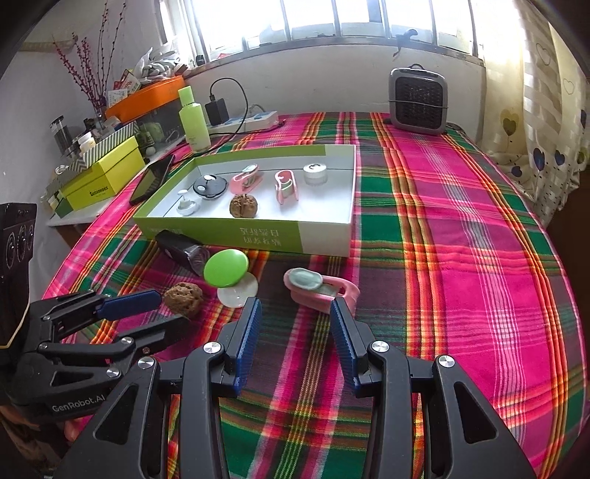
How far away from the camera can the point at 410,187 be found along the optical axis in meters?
0.231

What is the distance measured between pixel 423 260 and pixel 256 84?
676mm

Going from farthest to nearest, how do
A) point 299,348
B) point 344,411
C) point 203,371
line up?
point 299,348, point 344,411, point 203,371

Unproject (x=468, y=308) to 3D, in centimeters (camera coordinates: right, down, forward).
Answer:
(12.8, 4.4, 12.5)

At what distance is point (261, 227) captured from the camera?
6.90 inches

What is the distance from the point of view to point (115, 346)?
3.35 inches

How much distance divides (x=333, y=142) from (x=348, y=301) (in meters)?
0.298

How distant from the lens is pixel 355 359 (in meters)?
0.072

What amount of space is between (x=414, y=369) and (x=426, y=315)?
0.078 m

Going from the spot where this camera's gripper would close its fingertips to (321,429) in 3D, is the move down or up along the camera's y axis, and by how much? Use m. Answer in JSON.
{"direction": "down", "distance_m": 0.065}

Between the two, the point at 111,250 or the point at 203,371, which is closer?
the point at 203,371

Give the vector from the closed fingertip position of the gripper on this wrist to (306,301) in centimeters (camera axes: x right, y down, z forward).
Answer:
(0.8, 0.0, 2.2)

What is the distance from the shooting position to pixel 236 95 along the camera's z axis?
58.8 centimetres

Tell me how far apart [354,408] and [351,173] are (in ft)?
0.805

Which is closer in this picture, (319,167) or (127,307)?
(127,307)

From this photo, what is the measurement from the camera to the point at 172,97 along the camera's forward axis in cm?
50.4

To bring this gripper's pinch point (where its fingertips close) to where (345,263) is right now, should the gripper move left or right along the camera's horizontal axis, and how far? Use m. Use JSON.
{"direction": "right", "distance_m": 0.040}

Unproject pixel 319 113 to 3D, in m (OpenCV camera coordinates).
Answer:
(0.066, -0.341, 0.504)

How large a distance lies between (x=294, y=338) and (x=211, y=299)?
0.076m

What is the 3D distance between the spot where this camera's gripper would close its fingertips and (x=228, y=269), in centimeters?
5.5

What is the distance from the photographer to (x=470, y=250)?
157mm

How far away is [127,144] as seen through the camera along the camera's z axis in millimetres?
412

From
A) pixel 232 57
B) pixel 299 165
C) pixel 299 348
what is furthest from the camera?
pixel 232 57

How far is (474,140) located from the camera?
0.484m

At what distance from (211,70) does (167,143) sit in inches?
11.06

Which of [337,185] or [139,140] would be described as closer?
[337,185]

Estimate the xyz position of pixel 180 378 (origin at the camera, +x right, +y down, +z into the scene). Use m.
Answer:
(-0.040, 0.047, 0.064)
